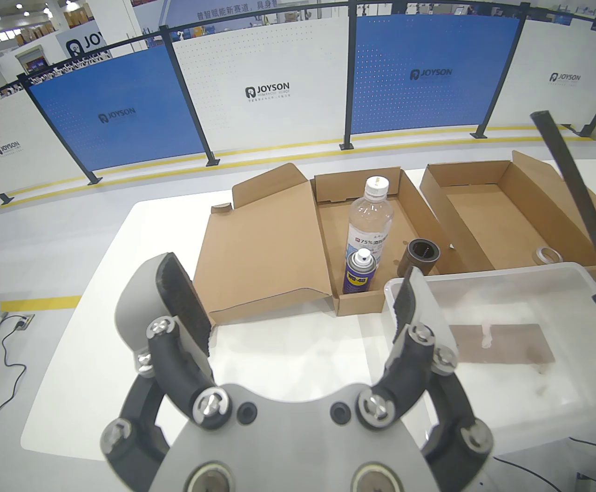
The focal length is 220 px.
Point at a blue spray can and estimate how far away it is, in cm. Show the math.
Pixel: (361, 265)
Edges: (345, 269), (373, 273)
Size in the image = √((373 − 345)² + (273 − 269)²) = 28 px
Real size ≈ 4.1 cm
Distance from the camera = focal length × real size / size in the image = 220 × 4.1 / 28 = 32.2 cm
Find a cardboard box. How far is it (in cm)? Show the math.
Pixel: (276, 251)
Edges: (202, 246), (442, 231)
Size in the image = √((442 − 202)² + (246 − 231)²) = 240 px
Real size ≈ 48.9 cm
Distance from the camera = focal length × real size / size in the image = 220 × 48.9 / 240 = 44.8 cm
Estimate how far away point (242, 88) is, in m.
1.985
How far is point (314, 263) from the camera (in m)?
0.373
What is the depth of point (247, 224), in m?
0.505
